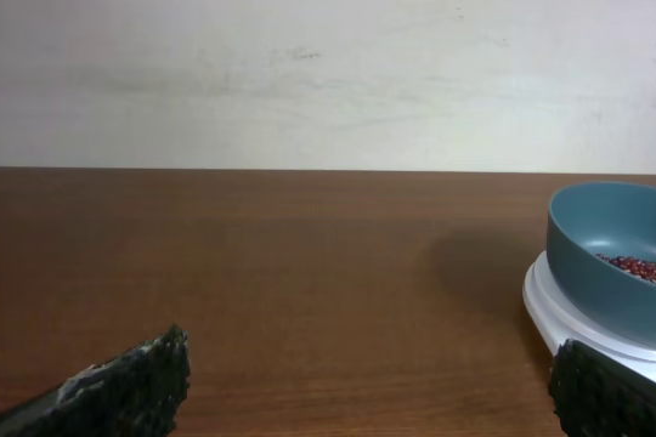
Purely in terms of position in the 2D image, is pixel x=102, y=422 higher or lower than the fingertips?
lower

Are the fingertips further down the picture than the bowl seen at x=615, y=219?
yes

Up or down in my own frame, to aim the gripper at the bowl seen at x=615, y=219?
down

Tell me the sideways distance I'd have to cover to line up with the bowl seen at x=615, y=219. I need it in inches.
8.9 inches to the right

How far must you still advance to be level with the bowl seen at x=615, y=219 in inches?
10.4 inches

